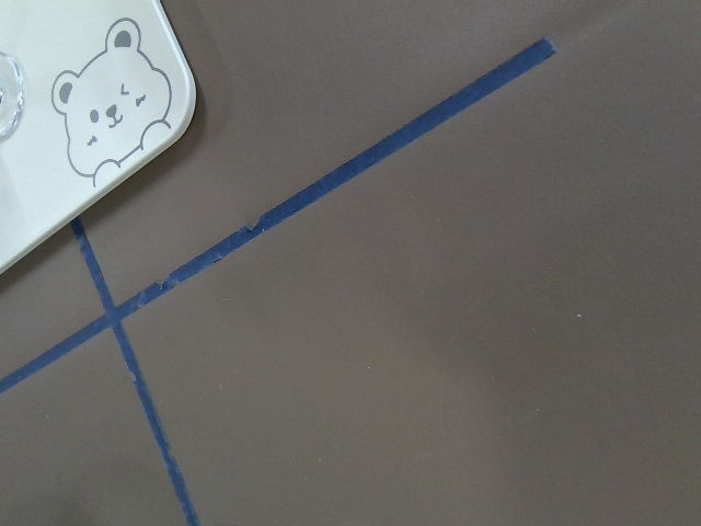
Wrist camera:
[request] Tell me how far into the scene the point at x=210, y=484 sits, measured from the camera. Roughly is fine.
[reply] 33 centimetres
[request] Tell me the distance from the viewpoint to the point at x=299, y=244. Roughly is fine.
[reply] 30 centimetres
[request] Does the point at x=498, y=398 fall at a range of less than 60 centimetres from the camera?
[reply] Yep
[request] Where along the depth axis is the point at x=661, y=121, counting from the camera? Roughly is fine.
[reply] 23 centimetres
[request] What's the distance from my viewpoint to the point at x=610, y=202? Roughly is fine.
[reply] 24 centimetres
